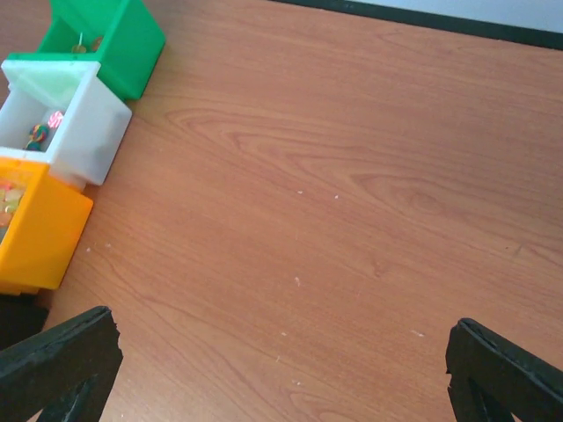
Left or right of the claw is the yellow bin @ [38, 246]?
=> Left.
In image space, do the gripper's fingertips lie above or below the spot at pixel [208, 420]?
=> Above.
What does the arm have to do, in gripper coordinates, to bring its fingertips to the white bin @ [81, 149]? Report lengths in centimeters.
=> 21.6 cm left, then 2.5 cm down, then 27.5 cm forward.
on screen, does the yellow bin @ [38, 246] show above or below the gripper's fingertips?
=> Above.
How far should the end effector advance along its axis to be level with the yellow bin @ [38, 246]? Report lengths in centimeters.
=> 20.3 cm.
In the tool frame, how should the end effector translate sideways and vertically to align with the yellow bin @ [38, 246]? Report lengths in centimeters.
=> 23.8 cm left, then 10.1 cm down.
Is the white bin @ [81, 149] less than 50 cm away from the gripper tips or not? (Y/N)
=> Y.
